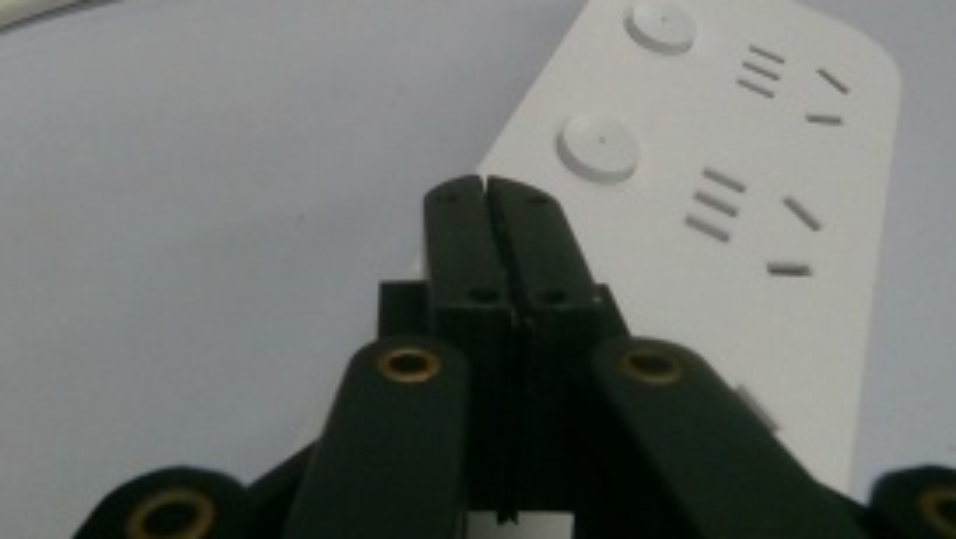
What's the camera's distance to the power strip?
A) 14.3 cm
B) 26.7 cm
A
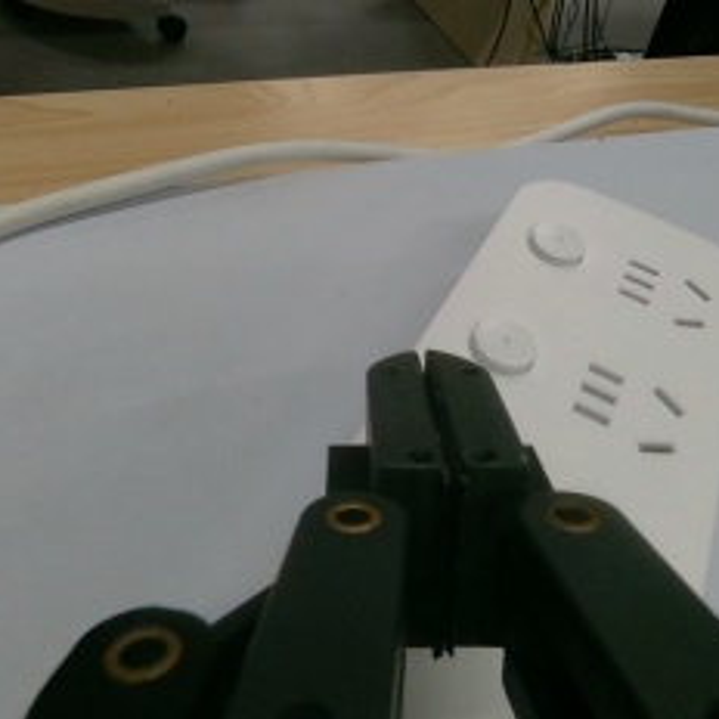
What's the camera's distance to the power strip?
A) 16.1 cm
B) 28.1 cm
A
